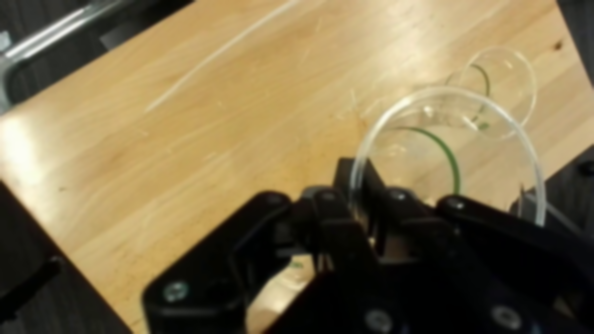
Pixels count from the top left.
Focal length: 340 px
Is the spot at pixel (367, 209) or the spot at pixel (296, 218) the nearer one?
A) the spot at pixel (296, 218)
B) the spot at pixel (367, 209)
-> A)
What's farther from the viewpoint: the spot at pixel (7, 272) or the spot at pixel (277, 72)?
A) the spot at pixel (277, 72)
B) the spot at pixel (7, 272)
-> B)
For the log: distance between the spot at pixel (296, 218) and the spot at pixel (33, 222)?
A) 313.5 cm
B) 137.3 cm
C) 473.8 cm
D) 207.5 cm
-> B)
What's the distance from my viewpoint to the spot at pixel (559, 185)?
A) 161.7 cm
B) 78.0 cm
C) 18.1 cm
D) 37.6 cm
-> A)
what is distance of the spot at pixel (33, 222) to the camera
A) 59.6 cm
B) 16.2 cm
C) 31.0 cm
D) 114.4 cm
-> D)
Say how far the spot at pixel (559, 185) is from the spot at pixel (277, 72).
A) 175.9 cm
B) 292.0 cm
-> A)
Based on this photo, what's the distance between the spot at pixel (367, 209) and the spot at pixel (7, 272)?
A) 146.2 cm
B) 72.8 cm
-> A)
